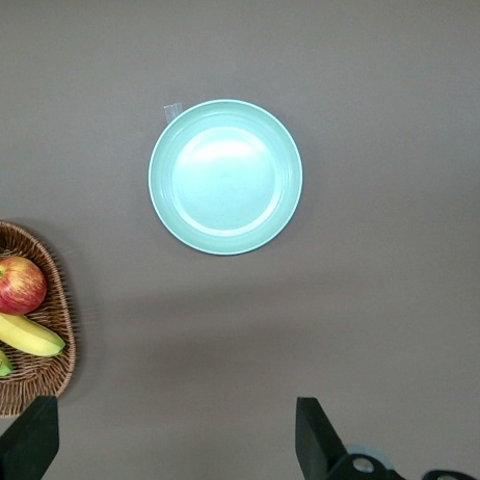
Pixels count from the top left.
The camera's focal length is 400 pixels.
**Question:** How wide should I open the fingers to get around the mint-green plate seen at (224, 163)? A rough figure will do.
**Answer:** Roughly 195 millimetres.

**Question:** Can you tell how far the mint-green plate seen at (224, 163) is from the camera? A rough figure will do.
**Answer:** It's roughly 530 millimetres from the lens.

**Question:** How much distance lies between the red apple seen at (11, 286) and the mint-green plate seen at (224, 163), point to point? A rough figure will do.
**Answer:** About 308 millimetres.

